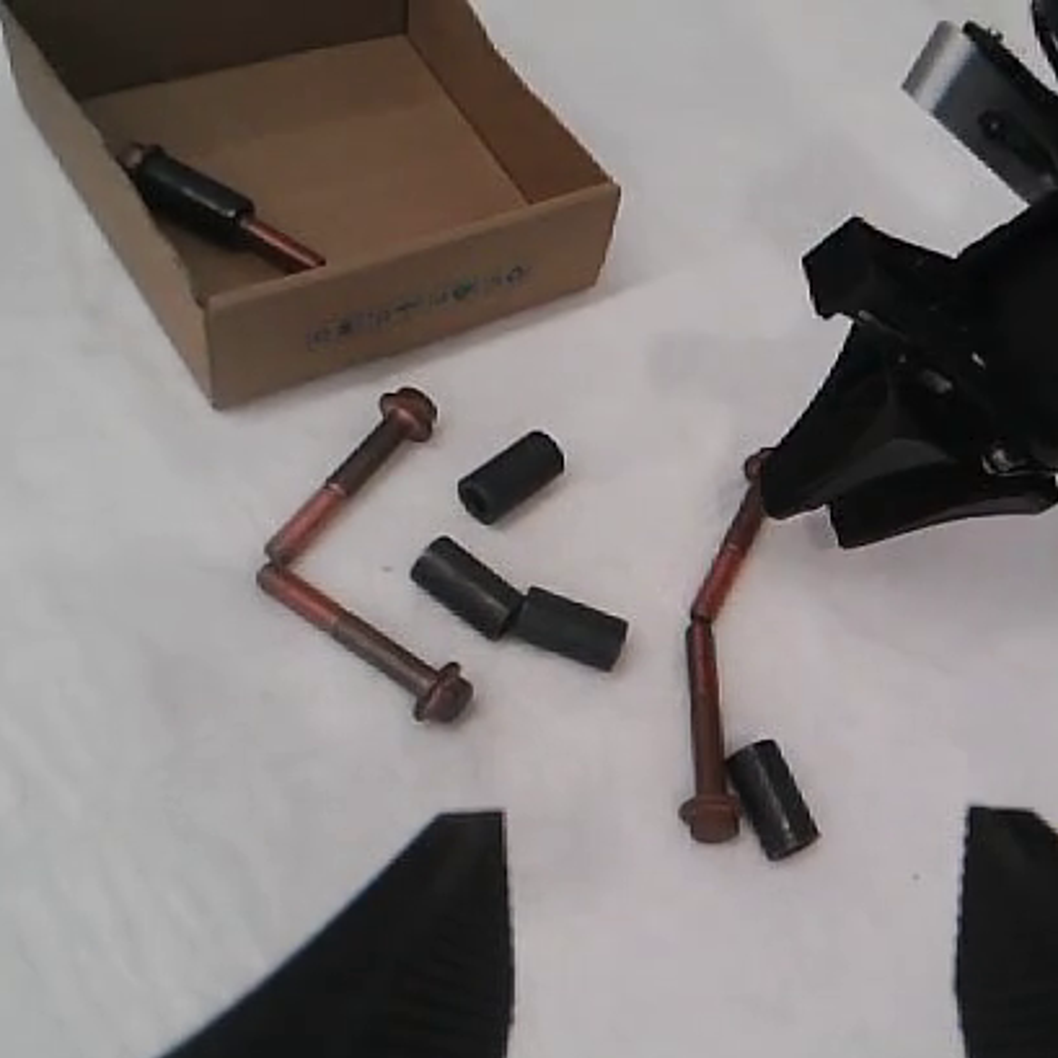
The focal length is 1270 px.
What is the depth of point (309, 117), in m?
0.497
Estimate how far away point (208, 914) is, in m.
0.351
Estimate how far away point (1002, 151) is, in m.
0.317
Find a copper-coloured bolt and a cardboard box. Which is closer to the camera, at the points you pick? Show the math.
Copper-coloured bolt: pixel (404, 412), depth ≈ 42.9 cm
Cardboard box: pixel (376, 128), depth ≈ 50.5 cm
Comparison: 42.9 < 50.5
Closer to the camera: copper-coloured bolt
